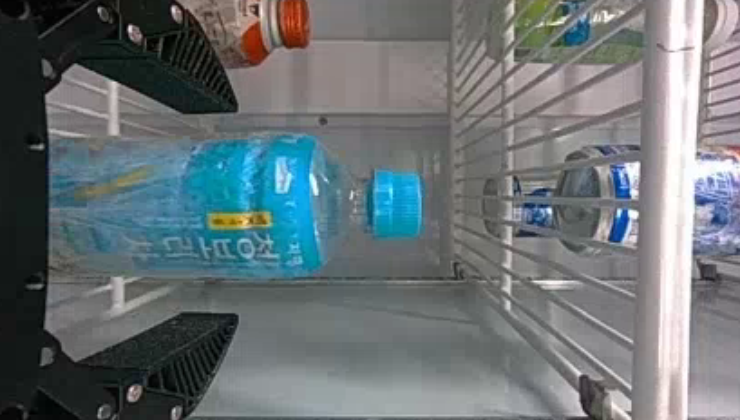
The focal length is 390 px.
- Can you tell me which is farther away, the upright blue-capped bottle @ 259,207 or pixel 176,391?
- the upright blue-capped bottle @ 259,207
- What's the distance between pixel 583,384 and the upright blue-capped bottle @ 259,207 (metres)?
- 0.153 m
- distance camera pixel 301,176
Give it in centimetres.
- 14.5 cm
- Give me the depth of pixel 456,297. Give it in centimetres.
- 37.2 cm
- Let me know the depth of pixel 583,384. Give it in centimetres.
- 16.5 cm
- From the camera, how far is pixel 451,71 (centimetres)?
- 44.0 cm
